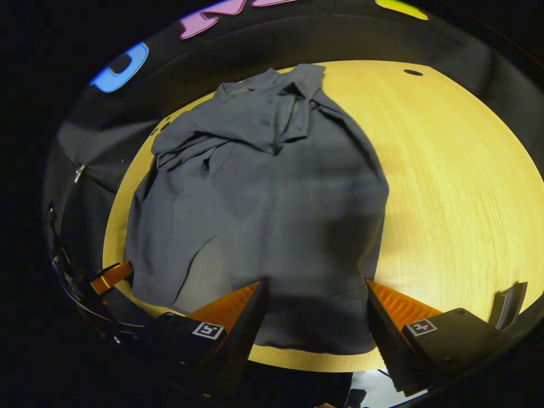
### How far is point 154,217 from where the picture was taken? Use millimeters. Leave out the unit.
271

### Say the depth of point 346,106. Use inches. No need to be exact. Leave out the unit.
9

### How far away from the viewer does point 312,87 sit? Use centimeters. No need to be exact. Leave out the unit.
26

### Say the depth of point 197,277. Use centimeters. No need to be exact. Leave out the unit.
20

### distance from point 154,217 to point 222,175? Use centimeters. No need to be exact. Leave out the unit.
16

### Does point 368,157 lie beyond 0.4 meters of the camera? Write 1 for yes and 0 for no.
0

